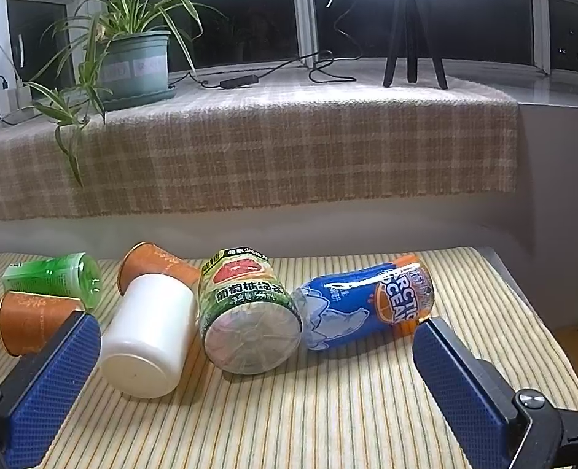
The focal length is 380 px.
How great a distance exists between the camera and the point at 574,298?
617 millimetres

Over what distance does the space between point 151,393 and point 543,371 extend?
354mm

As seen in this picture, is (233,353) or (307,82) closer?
(233,353)

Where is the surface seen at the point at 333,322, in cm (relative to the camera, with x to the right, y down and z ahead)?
(3.9, 7.5, 31.6)

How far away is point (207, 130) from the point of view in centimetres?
44.3

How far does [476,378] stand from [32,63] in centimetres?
115.3

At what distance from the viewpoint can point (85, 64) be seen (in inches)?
15.22

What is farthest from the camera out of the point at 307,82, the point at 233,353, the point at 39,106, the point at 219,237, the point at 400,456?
the point at 307,82

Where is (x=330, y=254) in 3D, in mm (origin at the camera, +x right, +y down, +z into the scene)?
(59, 29, 538)

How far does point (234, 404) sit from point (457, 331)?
228 millimetres

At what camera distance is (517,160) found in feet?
1.543

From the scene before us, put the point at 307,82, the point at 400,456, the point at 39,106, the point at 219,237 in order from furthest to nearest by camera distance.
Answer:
1. the point at 307,82
2. the point at 219,237
3. the point at 39,106
4. the point at 400,456

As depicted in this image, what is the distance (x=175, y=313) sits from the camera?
1.027 ft

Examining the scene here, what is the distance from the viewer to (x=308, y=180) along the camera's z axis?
479 millimetres

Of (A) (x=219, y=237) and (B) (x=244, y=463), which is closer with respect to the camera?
(B) (x=244, y=463)

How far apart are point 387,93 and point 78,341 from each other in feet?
1.532

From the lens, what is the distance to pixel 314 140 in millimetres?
452

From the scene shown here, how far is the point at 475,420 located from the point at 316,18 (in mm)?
1234

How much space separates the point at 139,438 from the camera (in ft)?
0.838

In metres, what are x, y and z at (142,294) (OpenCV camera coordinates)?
(-0.127, 0.055, 0.315)

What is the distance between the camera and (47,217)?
0.501 m

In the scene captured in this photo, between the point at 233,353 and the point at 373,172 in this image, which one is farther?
the point at 373,172

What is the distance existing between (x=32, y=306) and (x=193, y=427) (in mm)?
195
